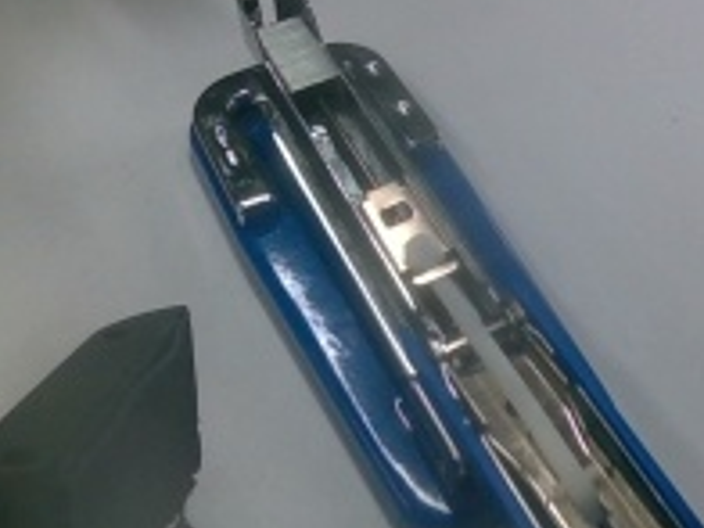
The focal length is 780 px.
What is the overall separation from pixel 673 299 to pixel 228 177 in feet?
0.357

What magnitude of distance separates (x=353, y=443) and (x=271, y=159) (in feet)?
0.229

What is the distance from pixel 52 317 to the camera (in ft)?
0.616

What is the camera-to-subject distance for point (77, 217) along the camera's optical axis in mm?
207

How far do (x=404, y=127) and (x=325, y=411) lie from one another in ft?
0.236

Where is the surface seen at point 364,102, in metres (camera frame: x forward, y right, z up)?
(0.196, 0.003, 0.040)

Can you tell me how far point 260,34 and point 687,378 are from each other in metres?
0.127

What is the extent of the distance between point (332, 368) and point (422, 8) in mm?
137

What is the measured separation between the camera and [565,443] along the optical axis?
0.124 m

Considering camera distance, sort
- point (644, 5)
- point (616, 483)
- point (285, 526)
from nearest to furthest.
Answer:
point (616, 483)
point (285, 526)
point (644, 5)

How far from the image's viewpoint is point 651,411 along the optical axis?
160mm

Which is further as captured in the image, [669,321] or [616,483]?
[669,321]

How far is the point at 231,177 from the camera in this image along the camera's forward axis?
0.190 metres

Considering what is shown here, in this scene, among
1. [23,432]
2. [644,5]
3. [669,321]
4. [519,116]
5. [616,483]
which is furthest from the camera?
[644,5]

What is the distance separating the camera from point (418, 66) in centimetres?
23.2

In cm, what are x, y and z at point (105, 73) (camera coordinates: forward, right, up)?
(24.1, -7.3, 5.6)

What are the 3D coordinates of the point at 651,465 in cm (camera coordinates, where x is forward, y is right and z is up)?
(12.1, 4.8, -3.2)

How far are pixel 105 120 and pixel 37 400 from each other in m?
0.166

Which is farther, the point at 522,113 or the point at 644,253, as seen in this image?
the point at 522,113

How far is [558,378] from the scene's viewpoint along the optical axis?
133 millimetres

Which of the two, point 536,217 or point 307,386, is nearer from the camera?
point 307,386

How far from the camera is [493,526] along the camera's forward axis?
0.145 metres

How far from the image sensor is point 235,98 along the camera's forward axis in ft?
0.672
